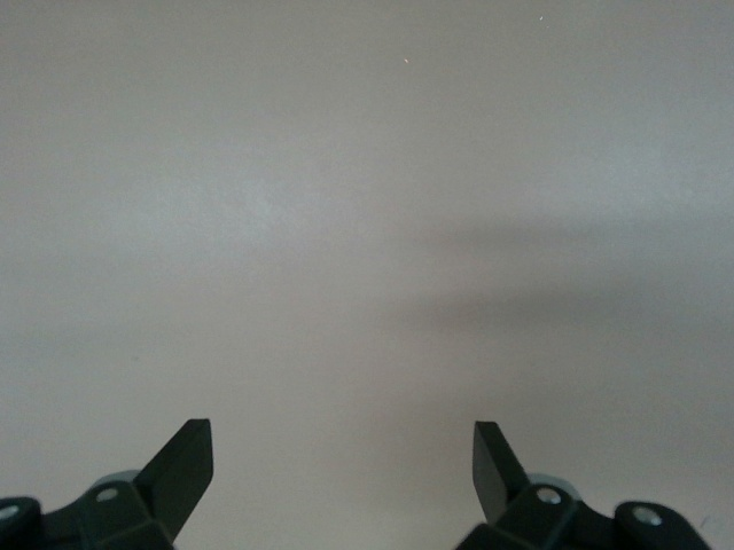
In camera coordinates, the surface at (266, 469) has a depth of 23in.
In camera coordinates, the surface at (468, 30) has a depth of 19in.
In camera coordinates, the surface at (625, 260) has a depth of 20in.
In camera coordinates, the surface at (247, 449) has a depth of 23in.
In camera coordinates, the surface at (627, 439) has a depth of 22in.
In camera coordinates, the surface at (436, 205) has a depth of 20in.
